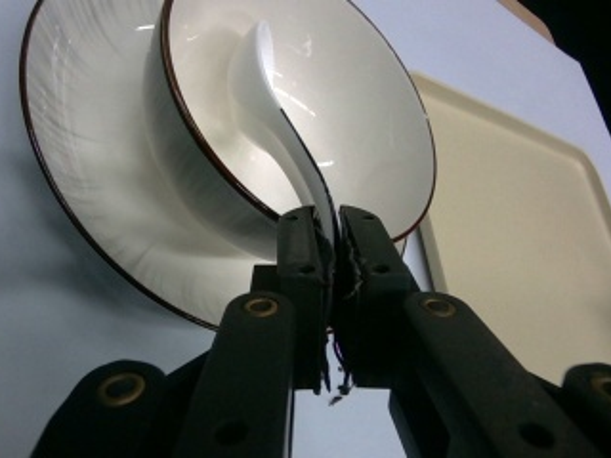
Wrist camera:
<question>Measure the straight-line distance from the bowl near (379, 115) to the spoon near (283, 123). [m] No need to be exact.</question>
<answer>approx. 0.08 meters</answer>
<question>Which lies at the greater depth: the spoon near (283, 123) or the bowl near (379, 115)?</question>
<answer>the bowl</answer>
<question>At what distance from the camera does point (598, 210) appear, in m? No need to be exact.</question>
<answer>approx. 0.51 meters</answer>
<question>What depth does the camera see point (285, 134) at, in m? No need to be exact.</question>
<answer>approx. 0.12 meters</answer>
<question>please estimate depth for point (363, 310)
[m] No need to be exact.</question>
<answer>approx. 0.08 meters</answer>
